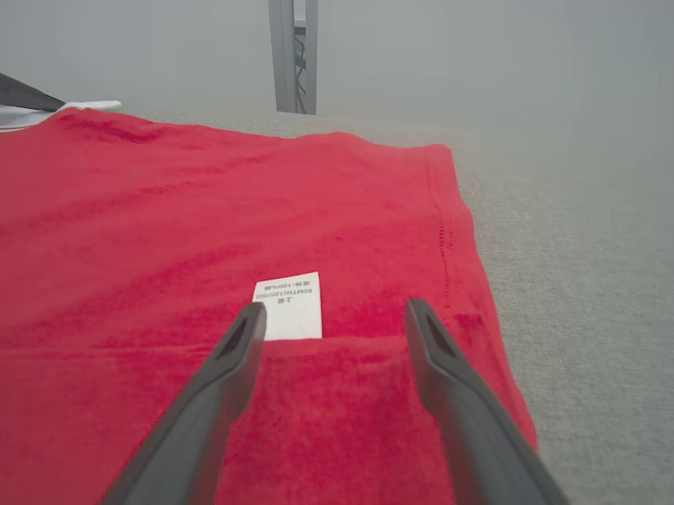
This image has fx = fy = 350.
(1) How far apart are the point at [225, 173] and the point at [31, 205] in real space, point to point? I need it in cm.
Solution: I'd say 10.1 centimeters.
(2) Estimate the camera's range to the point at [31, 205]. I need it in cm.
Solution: It's about 17.5 centimeters away.
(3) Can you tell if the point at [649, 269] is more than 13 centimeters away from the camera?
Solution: yes
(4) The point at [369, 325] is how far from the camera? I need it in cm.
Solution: 13.1 centimeters.
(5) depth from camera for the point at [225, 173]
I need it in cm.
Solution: Around 20.7 centimeters.
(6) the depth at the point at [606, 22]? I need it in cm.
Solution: Depth: 50.1 centimeters.
